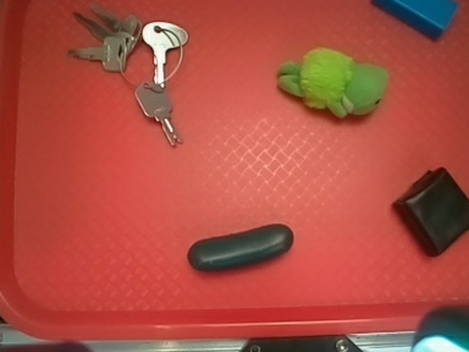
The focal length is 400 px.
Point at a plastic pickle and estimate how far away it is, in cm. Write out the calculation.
Position in the image: (241, 248)
Edge pixels: (188, 261), (292, 238)
Size in pixels = √((292 − 188)² + (261 − 238)²) = 107 px
True size ≈ 7.0 cm
Distance = focal length × true size ÷ size in pixels = 400 × 7.0 ÷ 107 = 26.2 cm
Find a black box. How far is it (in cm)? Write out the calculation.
Position in the image: (436, 210)
Edge pixels: (414, 184), (457, 238)
Size in pixels = √((457 − 414)² + (238 − 184)²) = 69 px
True size ≈ 4.7 cm
Distance = focal length × true size ÷ size in pixels = 400 × 4.7 ÷ 69 = 27.2 cm
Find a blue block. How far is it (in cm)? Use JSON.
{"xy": [415, 1], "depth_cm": 28.2}
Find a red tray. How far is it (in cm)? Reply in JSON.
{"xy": [20, 146], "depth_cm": 28.3}
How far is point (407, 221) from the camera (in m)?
0.280
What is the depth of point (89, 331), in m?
0.264
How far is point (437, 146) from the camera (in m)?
0.284
